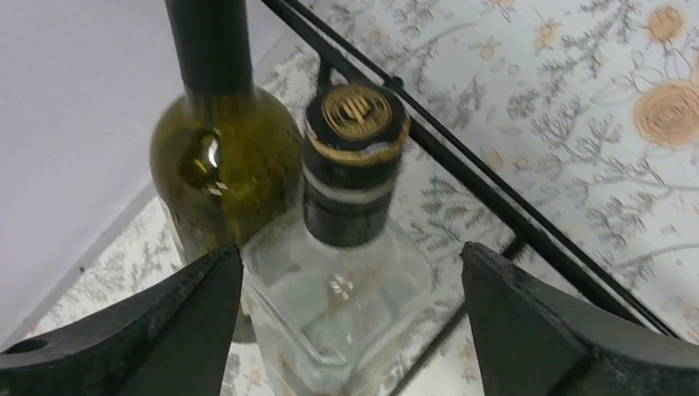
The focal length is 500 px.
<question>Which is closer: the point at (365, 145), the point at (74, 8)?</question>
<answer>the point at (365, 145)</answer>
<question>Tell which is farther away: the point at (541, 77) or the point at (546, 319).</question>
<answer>the point at (541, 77)</answer>
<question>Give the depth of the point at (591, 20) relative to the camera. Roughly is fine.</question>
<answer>approximately 316 mm</answer>
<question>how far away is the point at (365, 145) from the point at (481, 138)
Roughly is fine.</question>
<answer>approximately 234 mm</answer>
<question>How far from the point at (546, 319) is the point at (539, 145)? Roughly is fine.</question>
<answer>approximately 261 mm</answer>
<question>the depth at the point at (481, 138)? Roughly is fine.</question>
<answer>approximately 344 mm</answer>
